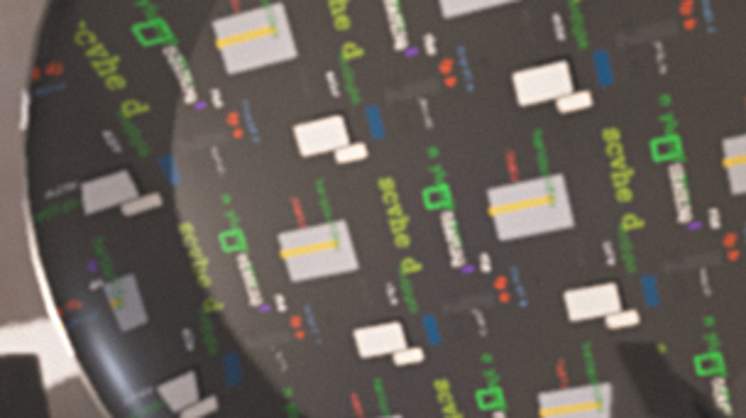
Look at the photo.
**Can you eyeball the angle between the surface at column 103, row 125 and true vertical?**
about 47 deg

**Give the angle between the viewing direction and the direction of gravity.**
about 21 deg

